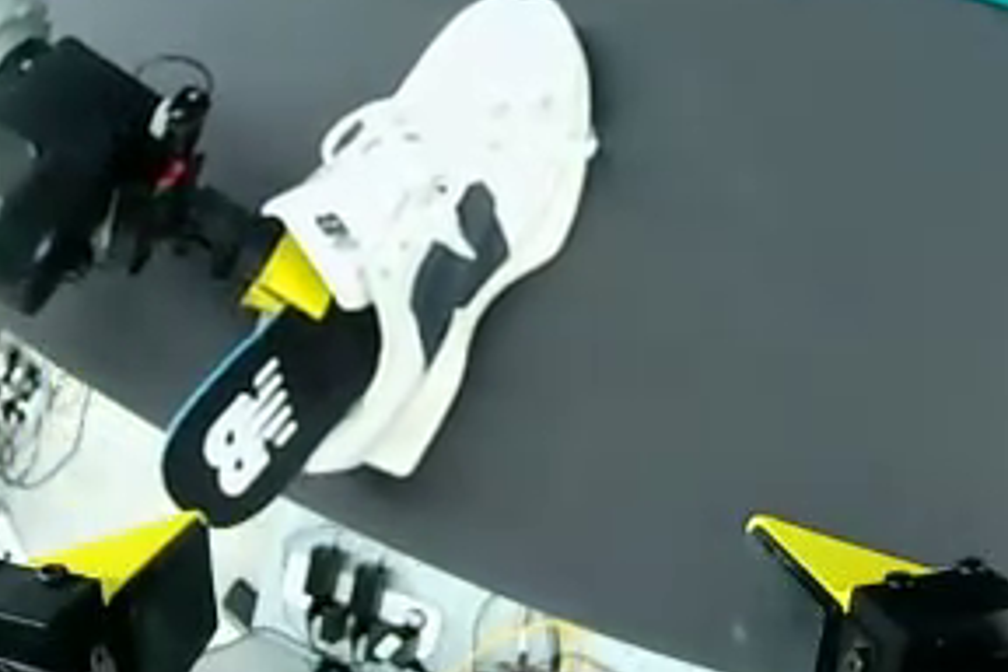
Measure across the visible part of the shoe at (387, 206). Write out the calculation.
True span ~ 11.4 cm
Edges: (320, 162), (506, 286)
Span in the image = sqrt((506 - 320)**2 + (286 - 162)**2) = 224 px
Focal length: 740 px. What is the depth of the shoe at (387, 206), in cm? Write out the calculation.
Depth = focal length * true span / span in the image = 740 * 11.4 / 224 = 37.7 cm
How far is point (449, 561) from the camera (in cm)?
41.0
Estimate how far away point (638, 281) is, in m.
0.397
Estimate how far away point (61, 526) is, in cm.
150.7
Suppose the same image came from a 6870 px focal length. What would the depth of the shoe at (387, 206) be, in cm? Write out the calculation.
Depth = focal length * true span / span in the image = 6870 * 11.4 / 224 = 349.6 cm
